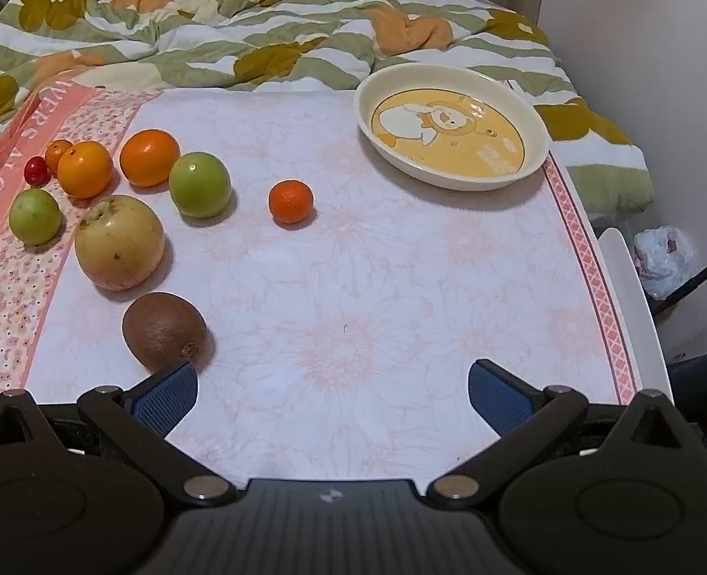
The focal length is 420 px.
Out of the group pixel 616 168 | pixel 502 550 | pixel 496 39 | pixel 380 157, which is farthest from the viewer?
pixel 496 39

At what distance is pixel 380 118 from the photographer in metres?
0.416

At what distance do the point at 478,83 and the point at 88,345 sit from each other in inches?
18.61

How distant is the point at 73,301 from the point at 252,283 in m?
0.154

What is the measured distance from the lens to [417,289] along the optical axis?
0.320 meters

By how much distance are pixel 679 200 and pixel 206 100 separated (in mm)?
896

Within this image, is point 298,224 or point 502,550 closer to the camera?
point 502,550

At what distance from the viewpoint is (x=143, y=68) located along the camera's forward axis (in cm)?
72.2

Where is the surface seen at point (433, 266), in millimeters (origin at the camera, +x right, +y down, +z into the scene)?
(63, -16, 332)

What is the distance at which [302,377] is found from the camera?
27.8cm

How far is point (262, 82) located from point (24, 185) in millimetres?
531

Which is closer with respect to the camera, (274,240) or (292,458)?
(292,458)

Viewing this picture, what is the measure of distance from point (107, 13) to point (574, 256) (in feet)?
3.912

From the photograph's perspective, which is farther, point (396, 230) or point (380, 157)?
point (380, 157)

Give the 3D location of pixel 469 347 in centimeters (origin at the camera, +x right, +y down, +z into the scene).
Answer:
(8.3, 4.3, 29.7)

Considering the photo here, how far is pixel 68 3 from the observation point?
77.3 centimetres

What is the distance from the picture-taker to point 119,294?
30.2cm

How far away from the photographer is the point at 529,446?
0.070 metres

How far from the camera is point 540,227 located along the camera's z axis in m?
0.361

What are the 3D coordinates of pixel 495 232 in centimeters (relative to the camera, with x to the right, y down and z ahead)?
(12.3, -4.7, 35.5)

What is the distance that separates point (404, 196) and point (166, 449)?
13.04 inches

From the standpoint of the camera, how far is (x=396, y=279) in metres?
0.324

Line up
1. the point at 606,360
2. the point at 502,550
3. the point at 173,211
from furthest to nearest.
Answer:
the point at 173,211 → the point at 606,360 → the point at 502,550
